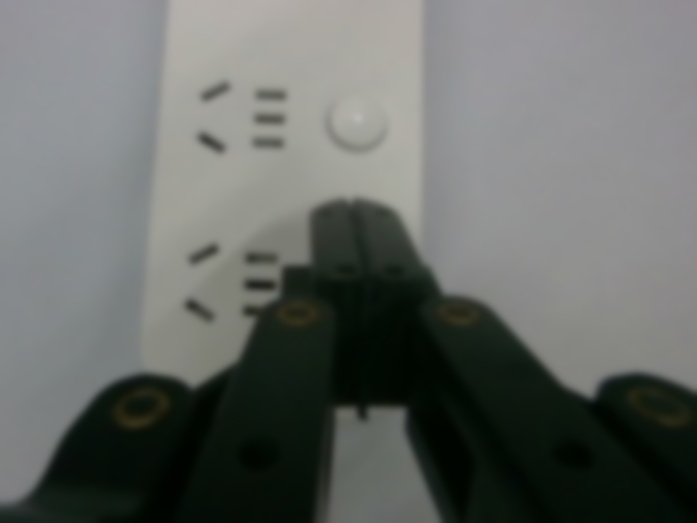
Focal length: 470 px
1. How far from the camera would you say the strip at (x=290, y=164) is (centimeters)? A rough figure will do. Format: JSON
{"answer_cm": 12}
